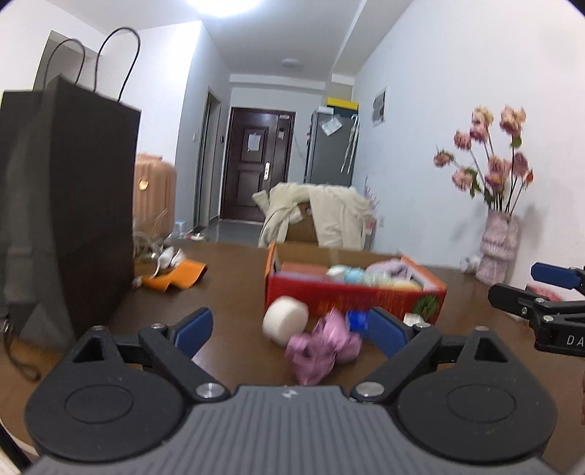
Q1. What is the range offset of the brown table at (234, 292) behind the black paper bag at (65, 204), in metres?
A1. 0.29

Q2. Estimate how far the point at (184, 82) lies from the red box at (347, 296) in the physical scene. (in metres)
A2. 2.96

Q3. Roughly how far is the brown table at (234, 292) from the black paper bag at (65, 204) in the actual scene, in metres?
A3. 0.35

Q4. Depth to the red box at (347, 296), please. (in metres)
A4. 0.43

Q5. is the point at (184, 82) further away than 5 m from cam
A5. No

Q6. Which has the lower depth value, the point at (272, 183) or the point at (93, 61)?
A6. point at (93, 61)

